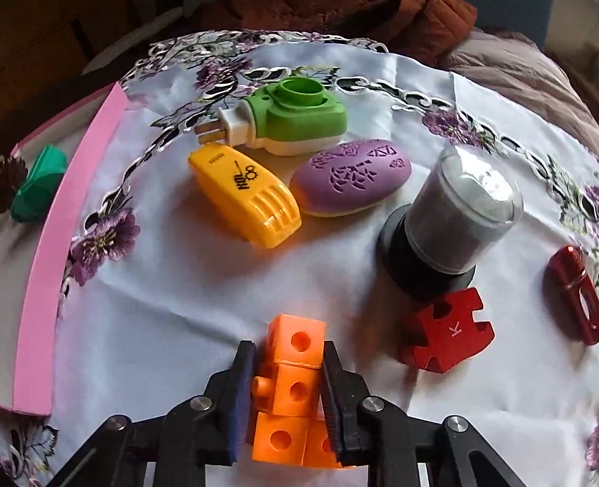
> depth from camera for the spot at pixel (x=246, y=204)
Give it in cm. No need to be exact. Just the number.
12
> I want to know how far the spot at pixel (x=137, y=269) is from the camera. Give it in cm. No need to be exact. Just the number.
14
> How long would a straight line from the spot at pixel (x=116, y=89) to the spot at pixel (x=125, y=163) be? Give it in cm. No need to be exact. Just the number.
10
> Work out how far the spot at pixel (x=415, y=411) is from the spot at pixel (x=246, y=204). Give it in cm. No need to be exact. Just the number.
12
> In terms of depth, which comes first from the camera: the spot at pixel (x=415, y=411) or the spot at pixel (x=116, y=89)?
spot at pixel (x=415, y=411)
